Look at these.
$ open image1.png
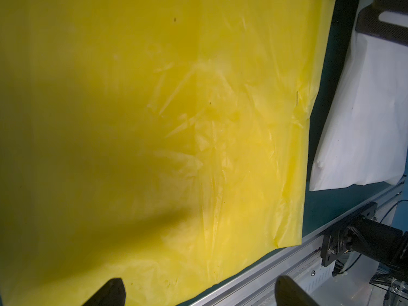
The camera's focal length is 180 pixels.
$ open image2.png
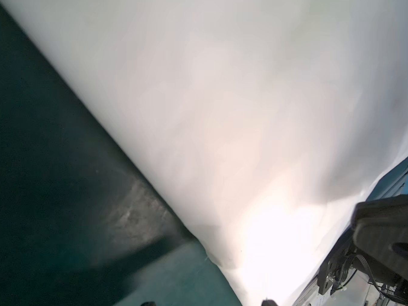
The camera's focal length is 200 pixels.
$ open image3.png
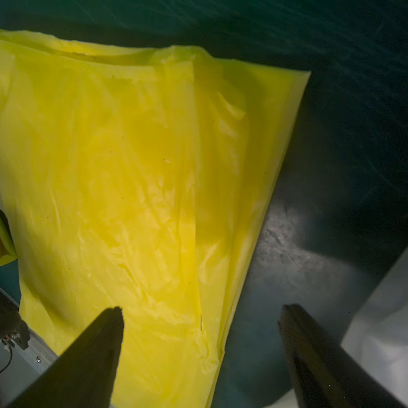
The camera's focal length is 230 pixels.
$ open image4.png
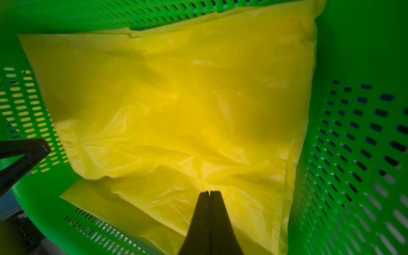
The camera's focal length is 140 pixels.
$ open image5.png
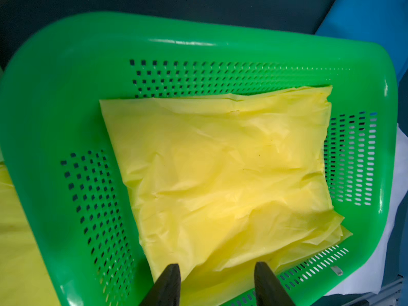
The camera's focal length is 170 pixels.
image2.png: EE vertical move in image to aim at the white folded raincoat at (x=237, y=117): Up
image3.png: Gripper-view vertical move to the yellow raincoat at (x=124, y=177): Up
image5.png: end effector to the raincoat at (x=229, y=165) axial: 111 millimetres
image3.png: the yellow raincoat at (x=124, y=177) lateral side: Left
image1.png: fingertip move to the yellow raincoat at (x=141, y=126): Left by 37 millimetres, then up by 58 millimetres, then forward by 46 millimetres
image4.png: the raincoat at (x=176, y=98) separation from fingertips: 91 millimetres
